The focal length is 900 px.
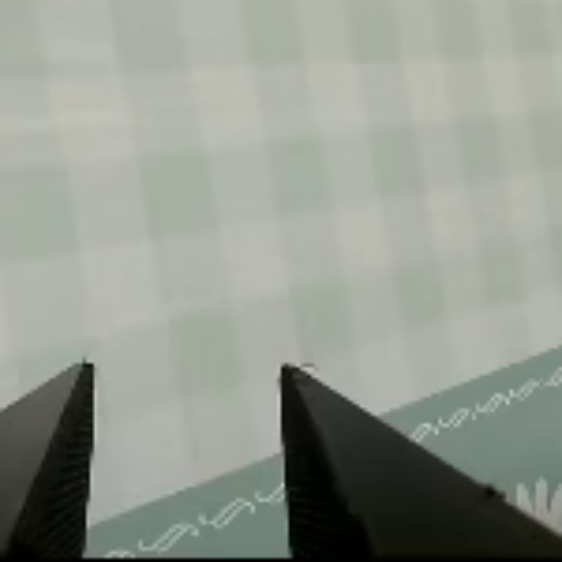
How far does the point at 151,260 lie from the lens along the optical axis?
0.41 m

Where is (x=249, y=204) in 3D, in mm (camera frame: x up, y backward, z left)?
(39, -454, 16)

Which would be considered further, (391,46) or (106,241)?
(391,46)

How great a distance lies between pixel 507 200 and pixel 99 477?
333 mm

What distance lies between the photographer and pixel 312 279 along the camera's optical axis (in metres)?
0.48

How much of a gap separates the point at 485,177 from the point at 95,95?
27.8 cm

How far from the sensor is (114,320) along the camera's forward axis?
1.312 feet

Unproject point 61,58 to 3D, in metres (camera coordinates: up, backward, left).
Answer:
(0.099, -0.392, 0.097)

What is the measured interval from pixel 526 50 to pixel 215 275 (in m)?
0.31

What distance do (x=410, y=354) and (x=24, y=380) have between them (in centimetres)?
23.7

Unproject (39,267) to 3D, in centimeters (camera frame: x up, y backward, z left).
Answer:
(0.6, -37.8, 10.3)

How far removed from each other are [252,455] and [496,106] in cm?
29.1

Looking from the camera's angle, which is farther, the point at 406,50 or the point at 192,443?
the point at 406,50

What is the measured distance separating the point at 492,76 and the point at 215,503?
334mm

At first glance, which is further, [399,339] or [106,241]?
[399,339]

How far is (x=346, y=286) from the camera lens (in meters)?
0.49

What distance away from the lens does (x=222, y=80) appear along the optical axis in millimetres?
450

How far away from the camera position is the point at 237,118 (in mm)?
454

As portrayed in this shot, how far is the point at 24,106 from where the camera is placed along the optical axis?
1.243 ft

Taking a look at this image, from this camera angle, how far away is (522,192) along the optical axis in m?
0.60

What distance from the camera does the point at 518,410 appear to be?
583mm
